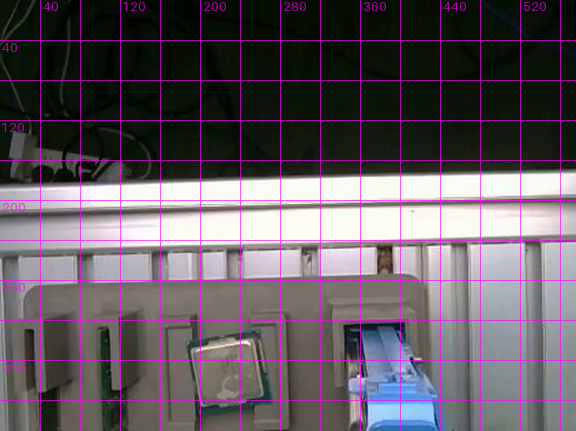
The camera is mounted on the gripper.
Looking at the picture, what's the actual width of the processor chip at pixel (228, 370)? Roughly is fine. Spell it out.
four centimetres
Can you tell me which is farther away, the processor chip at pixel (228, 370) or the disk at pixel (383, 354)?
the processor chip
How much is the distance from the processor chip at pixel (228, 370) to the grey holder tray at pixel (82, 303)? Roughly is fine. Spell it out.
eight centimetres
